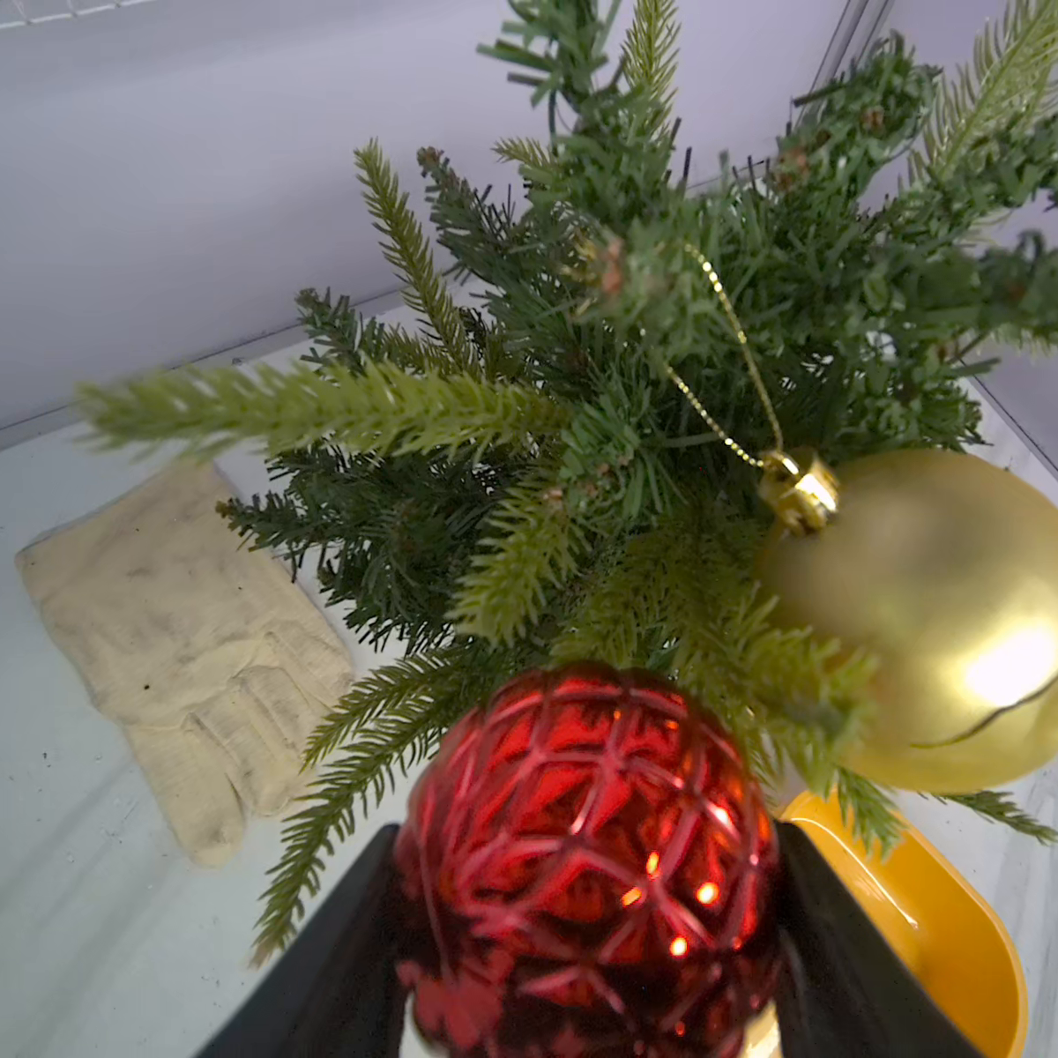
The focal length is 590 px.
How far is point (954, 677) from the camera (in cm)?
8.7
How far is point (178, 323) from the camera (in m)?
0.480
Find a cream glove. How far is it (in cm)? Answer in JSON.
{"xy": [212, 659], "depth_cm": 39.9}
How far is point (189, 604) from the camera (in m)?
0.412
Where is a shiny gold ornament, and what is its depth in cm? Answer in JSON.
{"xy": [946, 575], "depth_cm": 9.0}
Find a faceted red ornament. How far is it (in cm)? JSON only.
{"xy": [587, 853], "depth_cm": 6.8}
